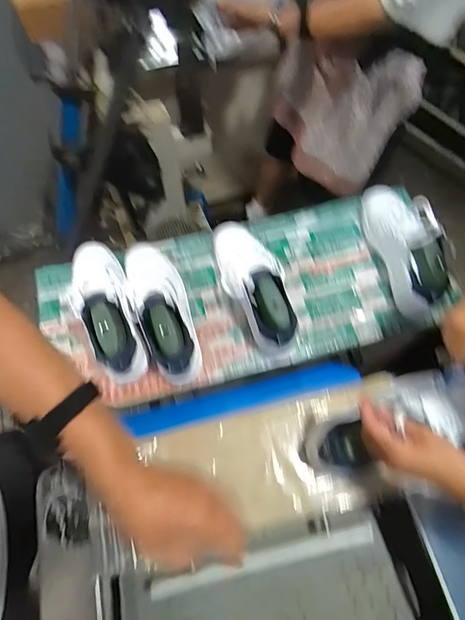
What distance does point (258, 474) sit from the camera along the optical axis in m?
0.534

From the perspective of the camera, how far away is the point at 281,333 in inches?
24.04

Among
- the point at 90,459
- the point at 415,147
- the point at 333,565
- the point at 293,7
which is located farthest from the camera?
the point at 415,147

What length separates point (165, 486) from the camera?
0.372m

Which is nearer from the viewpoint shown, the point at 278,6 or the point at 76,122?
the point at 278,6

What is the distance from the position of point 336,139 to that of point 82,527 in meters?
0.996

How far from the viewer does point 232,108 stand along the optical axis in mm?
1213

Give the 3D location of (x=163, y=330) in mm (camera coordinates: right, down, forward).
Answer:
(-113, 34, 594)

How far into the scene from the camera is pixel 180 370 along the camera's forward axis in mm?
615

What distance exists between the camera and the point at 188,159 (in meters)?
1.026

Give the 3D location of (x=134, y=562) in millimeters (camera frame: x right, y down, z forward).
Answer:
(-128, 331, 476)

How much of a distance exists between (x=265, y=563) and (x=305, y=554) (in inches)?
2.19

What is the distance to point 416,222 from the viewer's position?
651 millimetres

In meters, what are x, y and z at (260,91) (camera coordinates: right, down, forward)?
(0.089, -0.705, 1.168)

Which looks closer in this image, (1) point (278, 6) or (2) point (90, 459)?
(2) point (90, 459)

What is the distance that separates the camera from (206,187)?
151.3cm

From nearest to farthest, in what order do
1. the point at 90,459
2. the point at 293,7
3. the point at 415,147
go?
1. the point at 90,459
2. the point at 293,7
3. the point at 415,147

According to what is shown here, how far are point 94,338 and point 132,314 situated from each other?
0.074m

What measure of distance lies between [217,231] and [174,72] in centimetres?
60.2

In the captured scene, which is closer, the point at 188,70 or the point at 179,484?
the point at 179,484

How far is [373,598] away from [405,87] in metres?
0.931

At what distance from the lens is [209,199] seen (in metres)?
1.561

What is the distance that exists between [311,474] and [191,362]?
25.8cm
